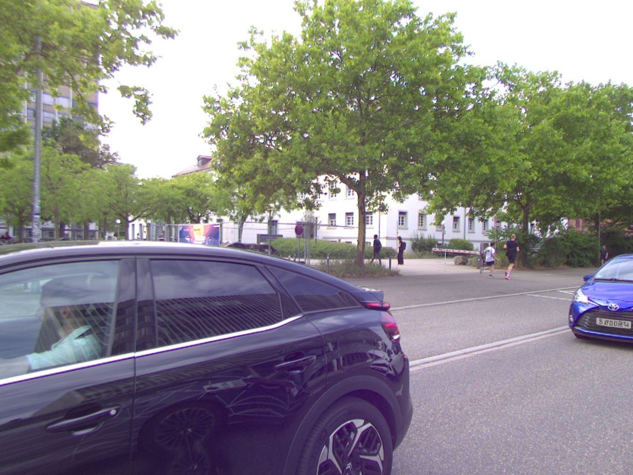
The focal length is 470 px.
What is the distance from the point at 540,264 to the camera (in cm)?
2831

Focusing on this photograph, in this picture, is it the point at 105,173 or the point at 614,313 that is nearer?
the point at 614,313

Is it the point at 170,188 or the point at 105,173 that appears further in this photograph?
the point at 170,188

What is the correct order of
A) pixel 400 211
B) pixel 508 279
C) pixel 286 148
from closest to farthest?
1. pixel 286 148
2. pixel 508 279
3. pixel 400 211

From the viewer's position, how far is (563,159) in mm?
24149

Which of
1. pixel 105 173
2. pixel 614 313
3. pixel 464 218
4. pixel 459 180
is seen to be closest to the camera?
pixel 614 313

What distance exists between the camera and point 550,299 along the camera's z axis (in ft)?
44.4

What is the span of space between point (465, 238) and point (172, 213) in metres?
27.6

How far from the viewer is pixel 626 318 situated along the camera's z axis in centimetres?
723

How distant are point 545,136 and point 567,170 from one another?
2118 millimetres

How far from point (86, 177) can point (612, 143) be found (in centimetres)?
2754

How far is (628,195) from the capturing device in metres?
32.3

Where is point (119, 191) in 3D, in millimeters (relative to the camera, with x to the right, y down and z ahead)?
(-12640, -2789, 29825)

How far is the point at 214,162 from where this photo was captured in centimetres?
1808

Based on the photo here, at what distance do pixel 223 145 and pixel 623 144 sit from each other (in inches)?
827

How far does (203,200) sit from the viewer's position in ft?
112

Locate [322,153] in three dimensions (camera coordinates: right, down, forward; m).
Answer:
(0.19, -2.56, 14.85)

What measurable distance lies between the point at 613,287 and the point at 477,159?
9.41m

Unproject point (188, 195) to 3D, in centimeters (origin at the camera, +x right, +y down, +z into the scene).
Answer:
(-903, -283, 3292)

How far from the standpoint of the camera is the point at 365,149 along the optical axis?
14.4 meters

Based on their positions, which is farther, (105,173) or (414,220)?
(414,220)

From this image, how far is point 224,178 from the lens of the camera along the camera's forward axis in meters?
19.8

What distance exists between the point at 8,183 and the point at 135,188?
8.94 meters
